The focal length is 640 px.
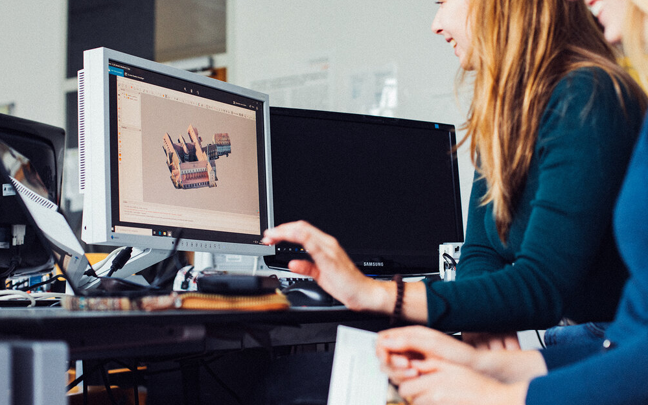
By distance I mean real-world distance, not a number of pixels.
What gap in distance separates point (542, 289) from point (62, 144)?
1.22m

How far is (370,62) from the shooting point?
10.00 ft

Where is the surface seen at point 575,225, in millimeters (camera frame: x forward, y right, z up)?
(829, 323, -30)

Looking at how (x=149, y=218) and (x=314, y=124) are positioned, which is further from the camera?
(x=314, y=124)

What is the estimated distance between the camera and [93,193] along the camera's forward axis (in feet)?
3.76

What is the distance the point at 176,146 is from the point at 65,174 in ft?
9.19

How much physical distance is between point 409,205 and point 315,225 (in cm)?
24

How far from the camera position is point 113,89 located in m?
1.19

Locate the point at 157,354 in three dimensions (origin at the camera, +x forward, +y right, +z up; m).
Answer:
(0.82, -0.21, -0.19)

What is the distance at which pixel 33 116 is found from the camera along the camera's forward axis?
403cm

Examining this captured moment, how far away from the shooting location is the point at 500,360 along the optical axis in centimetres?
80

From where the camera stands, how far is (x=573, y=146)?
86 centimetres

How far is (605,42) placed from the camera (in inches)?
41.7

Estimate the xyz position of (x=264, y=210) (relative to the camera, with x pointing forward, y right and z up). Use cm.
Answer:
(142, -13, -2)

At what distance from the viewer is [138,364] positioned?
48.8 inches

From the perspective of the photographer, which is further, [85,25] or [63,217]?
[85,25]

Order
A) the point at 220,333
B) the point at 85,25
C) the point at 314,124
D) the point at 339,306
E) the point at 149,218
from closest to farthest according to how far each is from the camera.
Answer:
the point at 220,333 → the point at 339,306 → the point at 149,218 → the point at 314,124 → the point at 85,25

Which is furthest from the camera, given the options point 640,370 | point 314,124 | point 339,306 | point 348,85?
point 348,85

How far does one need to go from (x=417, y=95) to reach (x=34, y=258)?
6.31ft

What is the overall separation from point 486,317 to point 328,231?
2.08 ft

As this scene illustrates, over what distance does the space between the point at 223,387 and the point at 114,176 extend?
1.65 feet

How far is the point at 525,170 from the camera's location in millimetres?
988

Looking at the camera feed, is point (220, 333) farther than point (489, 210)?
No
